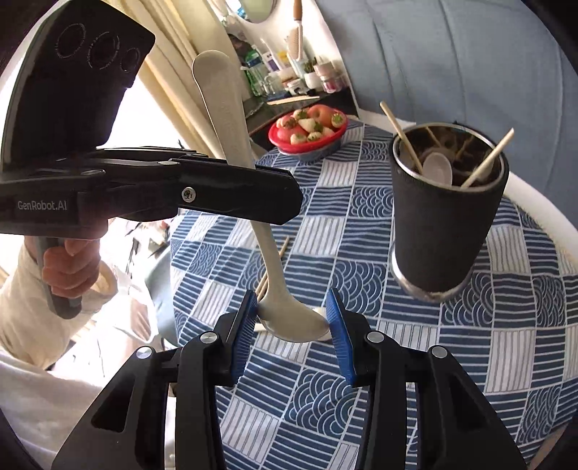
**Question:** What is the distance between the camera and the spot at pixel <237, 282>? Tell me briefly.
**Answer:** Relative to the camera, the spot at pixel <237, 282> sits at a depth of 35.0 cm.

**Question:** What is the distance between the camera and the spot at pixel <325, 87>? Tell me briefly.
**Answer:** Relative to the camera, the spot at pixel <325, 87> sits at a depth of 56.0 cm.

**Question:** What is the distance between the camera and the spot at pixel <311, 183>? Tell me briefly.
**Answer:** Relative to the camera, the spot at pixel <311, 183> sits at a depth of 43.1 cm.

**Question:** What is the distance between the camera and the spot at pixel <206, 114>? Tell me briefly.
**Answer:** Relative to the camera, the spot at pixel <206, 114> sits at a depth of 92.9 cm.

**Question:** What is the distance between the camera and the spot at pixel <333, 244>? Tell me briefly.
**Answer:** Relative to the camera, the spot at pixel <333, 244> sits at a depth of 32.1 cm.

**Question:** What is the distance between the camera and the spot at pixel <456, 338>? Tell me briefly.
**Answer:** Relative to the camera, the spot at pixel <456, 338> sits at a depth of 17.3 cm.

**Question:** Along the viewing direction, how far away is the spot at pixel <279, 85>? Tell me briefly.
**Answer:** The estimated depth of the spot at pixel <279, 85> from the camera is 73.5 cm.

